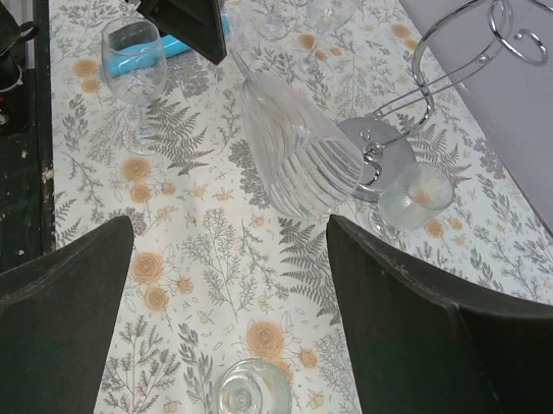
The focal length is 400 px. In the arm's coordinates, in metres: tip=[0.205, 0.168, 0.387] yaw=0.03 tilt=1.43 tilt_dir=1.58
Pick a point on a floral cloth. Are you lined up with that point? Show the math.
Floral cloth: pixel (228, 284)
Where the gripper would land if lowered vertically: (192, 357)
Error right in the image ≈ 0.041 m
Error up in the image ≈ 0.086 m
Image right, in the arm's axes = (cos(yaw), sin(yaw)) = (cos(0.03), sin(0.03)) = (1.000, 0.030)
Image up, in the arm's axes = (-sin(yaw), cos(yaw)) = (-0.030, 1.000)
Move = error right * image right + error up * image up = 0.041 * (1.000, 0.030) + 0.086 * (-0.030, 1.000) = (0.038, 0.087) m
Goal = tip + move = (0.205, 0.168) + (0.038, 0.087) = (0.243, 0.255) m
Length of the move = sqrt(0.038^2 + 0.087^2) = 0.095 m
Lined up (within 0.02 m)? 0.095 >= 0.02, so no
